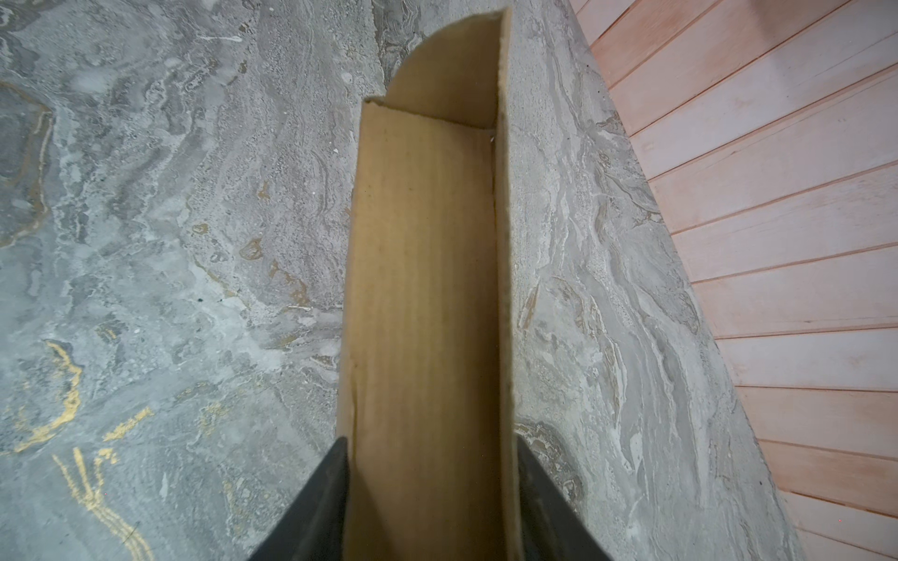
fingertips—the paper box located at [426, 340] distance?
-> 3.2 cm
